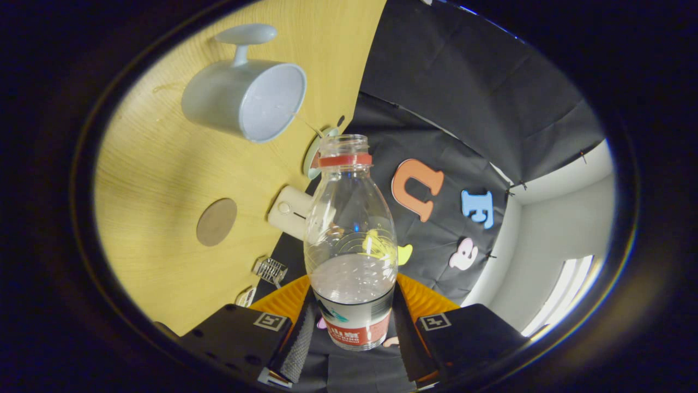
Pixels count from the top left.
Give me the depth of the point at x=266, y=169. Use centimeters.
37.4cm
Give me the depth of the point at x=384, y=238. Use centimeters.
9.8cm
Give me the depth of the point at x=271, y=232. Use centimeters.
62.7cm
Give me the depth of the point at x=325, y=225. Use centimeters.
9.6cm
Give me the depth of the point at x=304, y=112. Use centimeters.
37.1cm
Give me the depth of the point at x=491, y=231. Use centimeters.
108.3cm
